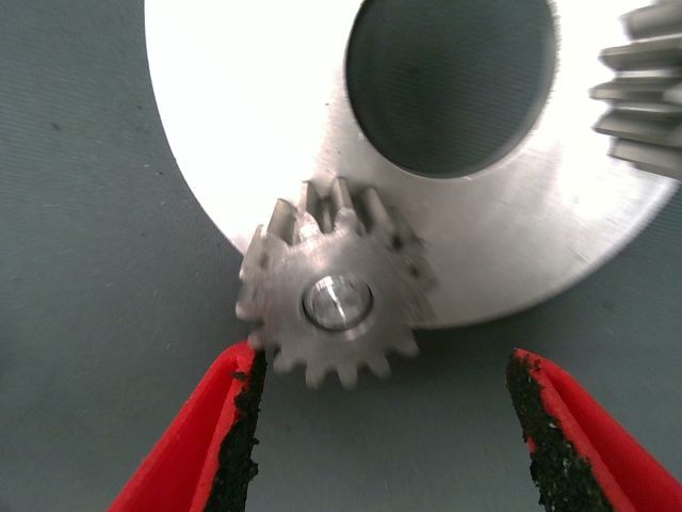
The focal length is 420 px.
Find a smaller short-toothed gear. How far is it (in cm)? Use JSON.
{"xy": [336, 298], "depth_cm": 8.5}
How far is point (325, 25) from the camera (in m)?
0.091
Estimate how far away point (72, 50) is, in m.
0.096
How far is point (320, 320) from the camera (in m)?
0.086
